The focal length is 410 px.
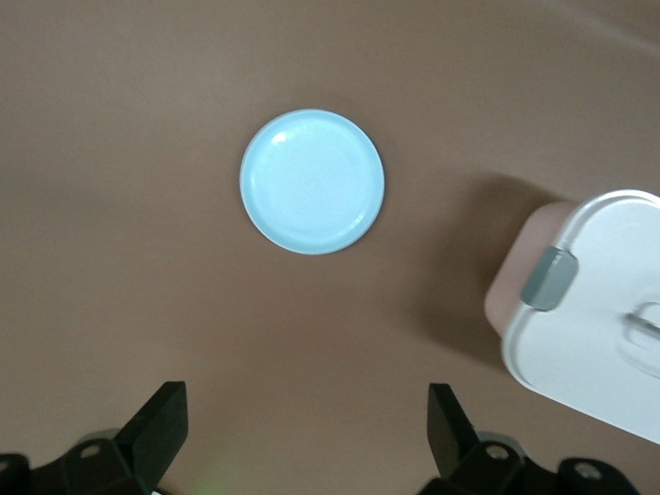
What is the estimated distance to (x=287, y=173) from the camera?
0.544 metres

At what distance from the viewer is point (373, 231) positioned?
0.565 metres

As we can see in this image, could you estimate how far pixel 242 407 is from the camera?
0.621m

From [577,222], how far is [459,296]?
205mm

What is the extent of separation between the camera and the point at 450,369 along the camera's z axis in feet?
1.994

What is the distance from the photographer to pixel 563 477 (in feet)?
0.313

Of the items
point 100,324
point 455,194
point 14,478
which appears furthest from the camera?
point 100,324

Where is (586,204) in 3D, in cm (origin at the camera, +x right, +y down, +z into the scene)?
(26.4, -4.5, 41.6)

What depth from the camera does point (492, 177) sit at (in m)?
0.550

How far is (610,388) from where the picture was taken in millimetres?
439

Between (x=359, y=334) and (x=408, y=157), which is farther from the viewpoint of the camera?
(x=359, y=334)

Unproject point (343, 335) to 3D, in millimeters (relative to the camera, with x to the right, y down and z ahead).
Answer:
(20, 128, 597)

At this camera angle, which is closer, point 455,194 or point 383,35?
point 383,35

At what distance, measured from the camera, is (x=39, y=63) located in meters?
0.522

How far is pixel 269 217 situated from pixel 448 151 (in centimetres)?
25.4

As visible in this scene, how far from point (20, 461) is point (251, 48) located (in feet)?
1.701

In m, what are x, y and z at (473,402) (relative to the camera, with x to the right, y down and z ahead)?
(0.220, 0.237, 0.619)

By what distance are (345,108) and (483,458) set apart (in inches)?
19.32

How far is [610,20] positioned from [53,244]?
79.3cm

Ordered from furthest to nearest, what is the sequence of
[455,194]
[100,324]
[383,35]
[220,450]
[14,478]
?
[220,450]
[100,324]
[455,194]
[383,35]
[14,478]

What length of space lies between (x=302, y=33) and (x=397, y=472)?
0.657 m

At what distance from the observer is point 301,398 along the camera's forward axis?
0.617 meters

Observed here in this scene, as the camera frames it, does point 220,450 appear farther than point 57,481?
Yes
